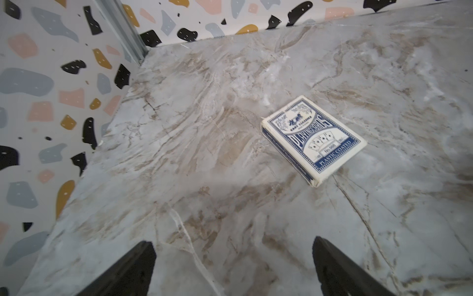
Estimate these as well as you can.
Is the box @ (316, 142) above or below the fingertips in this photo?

above

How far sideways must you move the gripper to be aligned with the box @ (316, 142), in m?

0.086m to the right

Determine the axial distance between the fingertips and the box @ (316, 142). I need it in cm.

9.8cm

